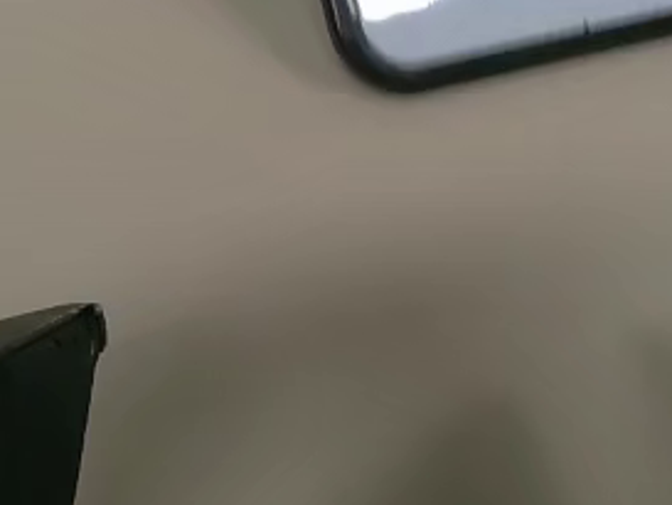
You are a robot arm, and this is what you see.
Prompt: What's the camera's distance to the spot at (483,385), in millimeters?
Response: It's about 125 mm away.

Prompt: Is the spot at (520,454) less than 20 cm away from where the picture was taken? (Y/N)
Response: Y

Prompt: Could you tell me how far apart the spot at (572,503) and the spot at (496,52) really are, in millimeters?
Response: It comes to 66 mm.

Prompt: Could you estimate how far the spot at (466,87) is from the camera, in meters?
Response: Around 0.145 m.

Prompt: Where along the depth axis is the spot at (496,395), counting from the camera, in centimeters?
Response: The spot at (496,395) sits about 12.4 cm away.

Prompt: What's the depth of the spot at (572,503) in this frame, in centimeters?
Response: 11.6 cm, roughly.

